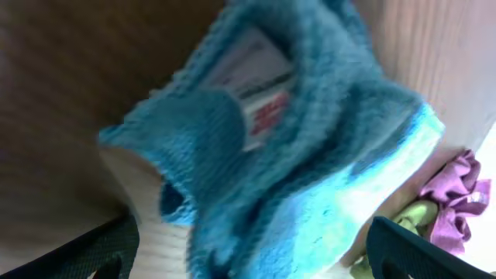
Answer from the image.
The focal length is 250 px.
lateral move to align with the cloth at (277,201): 0.9 cm to the right
